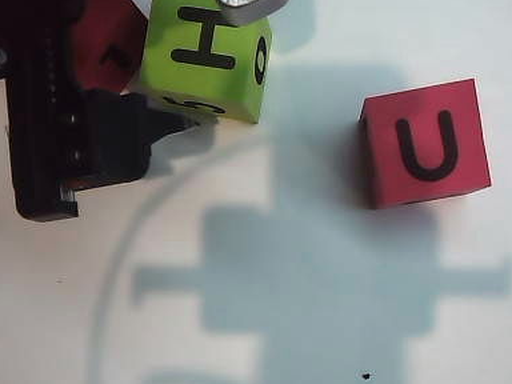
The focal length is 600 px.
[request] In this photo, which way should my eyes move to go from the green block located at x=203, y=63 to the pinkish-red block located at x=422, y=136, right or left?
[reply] right
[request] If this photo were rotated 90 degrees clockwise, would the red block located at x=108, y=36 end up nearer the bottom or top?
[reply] top
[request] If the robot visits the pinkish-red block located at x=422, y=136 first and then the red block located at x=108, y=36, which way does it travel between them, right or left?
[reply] left
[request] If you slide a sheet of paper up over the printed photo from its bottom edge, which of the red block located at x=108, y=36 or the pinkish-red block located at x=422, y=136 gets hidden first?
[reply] the pinkish-red block
